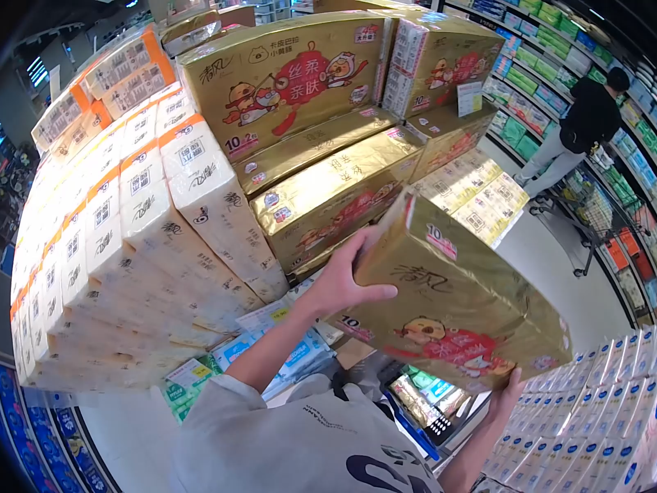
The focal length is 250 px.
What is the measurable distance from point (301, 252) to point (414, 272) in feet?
1.214

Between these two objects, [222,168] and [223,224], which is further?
[223,224]

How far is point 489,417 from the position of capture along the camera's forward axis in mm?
352

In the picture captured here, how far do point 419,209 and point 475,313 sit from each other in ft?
0.510

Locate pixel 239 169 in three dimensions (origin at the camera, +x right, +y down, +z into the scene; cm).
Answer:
(-19.7, -16.9, 51.7)

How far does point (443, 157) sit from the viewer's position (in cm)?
69.7

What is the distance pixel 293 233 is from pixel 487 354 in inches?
16.64

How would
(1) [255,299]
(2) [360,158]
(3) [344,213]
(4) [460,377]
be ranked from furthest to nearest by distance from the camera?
(1) [255,299] → (3) [344,213] → (2) [360,158] → (4) [460,377]

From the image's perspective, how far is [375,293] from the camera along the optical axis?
0.311m

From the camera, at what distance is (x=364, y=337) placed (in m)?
0.420

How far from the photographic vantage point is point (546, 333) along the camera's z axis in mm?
255

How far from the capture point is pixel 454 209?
0.686m

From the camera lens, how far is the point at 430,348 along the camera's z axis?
374 millimetres

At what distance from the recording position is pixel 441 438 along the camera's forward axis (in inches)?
28.21

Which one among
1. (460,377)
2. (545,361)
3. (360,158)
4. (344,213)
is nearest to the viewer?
(545,361)

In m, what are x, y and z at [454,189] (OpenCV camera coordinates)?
(0.398, -0.182, 0.719)

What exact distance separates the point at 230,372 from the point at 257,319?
308 mm

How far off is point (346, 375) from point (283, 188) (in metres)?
1.242

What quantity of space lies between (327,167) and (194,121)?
0.282 m

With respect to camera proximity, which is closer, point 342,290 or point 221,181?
point 221,181

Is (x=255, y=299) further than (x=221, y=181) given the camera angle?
Yes

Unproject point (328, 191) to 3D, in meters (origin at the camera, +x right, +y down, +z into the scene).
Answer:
(0.000, -0.106, 0.485)

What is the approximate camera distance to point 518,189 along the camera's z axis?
726mm
